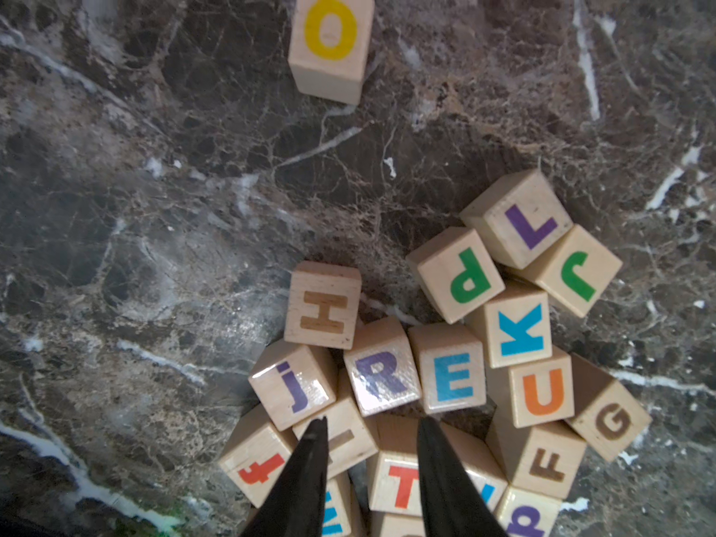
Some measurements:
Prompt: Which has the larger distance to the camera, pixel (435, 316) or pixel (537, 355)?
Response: Pixel (435, 316) sits farther back.

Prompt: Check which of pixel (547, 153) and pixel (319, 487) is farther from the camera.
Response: It's pixel (547, 153).

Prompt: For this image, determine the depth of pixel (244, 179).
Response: Around 14.9 centimeters.

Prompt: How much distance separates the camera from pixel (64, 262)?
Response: That's 15.3 centimeters.

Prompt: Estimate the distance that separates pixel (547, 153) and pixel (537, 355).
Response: Just about 9.5 centimeters.

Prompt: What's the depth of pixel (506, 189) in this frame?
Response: 12.8 centimeters.

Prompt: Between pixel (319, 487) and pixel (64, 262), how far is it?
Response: The distance is about 16.1 centimeters.

